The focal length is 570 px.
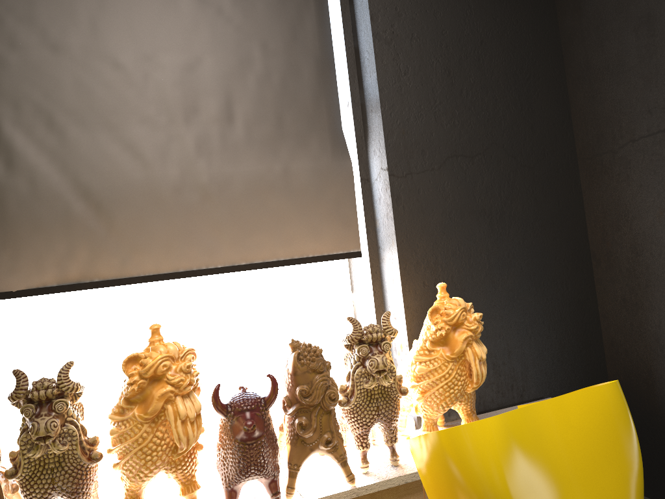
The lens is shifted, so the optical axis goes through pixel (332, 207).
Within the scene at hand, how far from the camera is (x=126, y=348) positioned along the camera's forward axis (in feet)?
8.65

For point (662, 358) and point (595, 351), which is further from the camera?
point (595, 351)

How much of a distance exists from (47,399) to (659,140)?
2.60 m

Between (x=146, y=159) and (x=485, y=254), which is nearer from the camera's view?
(x=146, y=159)

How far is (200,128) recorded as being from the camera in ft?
8.46

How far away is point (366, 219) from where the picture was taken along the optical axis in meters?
2.81

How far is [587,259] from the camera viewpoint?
2975 millimetres

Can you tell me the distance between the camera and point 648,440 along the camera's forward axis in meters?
2.74

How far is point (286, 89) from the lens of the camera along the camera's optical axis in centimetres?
274

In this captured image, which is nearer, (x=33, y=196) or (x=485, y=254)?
(x=33, y=196)

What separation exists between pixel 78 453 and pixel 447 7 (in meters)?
2.45

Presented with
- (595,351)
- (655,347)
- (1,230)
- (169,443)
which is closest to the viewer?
(169,443)

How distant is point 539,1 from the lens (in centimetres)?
304

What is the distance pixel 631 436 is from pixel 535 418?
28 centimetres

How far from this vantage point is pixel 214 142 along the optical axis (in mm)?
2592

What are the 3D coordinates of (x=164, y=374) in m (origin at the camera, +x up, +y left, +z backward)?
(-0.51, 0.52, -1.76)

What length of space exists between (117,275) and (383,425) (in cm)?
124

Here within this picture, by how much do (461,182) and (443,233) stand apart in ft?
0.88

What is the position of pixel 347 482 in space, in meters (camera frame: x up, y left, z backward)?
(-0.97, -0.05, -2.04)

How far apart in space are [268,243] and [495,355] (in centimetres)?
120

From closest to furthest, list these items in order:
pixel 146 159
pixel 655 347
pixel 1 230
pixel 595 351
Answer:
pixel 1 230, pixel 146 159, pixel 655 347, pixel 595 351

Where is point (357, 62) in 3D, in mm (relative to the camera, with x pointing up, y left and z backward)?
(721, -124, -2855)

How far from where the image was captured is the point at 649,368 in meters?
2.70
